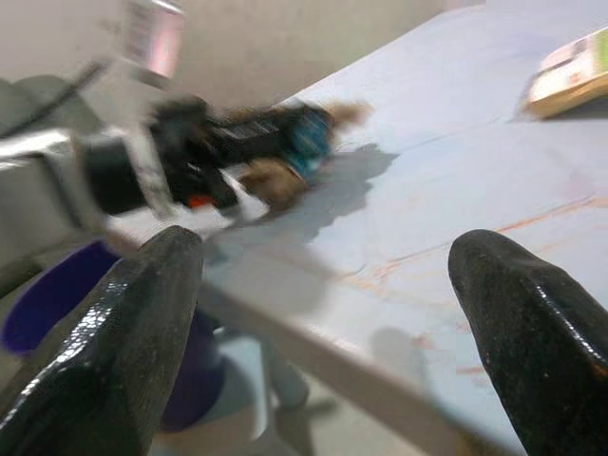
Input: Find the depth of the surface at x=345, y=290. Reply in plain English.
Output: Measured from the camera, the surface at x=345, y=290 is 0.172 meters away.
Input: i need the depth for the surface at x=228, y=147
Reply in plain English.
Output: In this image, the depth of the surface at x=228, y=147 is roughly 0.229 meters.
Input: Estimate the camera's range to the surface at x=123, y=169. Reply in plain English.
Output: The surface at x=123, y=169 appears at a camera distance of 0.212 meters.
Input: How much distance separates the camera from the surface at x=299, y=195? Reply in plain English.
Output: The surface at x=299, y=195 is at a depth of 0.258 meters.
Input: how far is it the surface at x=299, y=195 to the surface at x=506, y=186
Reply in plain English.
Output: The segment joining the surface at x=299, y=195 and the surface at x=506, y=186 has a length of 0.123 meters.
Input: How much more distant from the viewpoint is the surface at x=297, y=149 than the surface at x=506, y=186? Reply in plain English.
Output: The offset in depth of the surface at x=297, y=149 relative to the surface at x=506, y=186 is 0.052 meters.
Input: What is the distance between the camera and the surface at x=344, y=144? Reply in plain English.
Output: In this image, the depth of the surface at x=344, y=144 is roughly 0.310 meters.
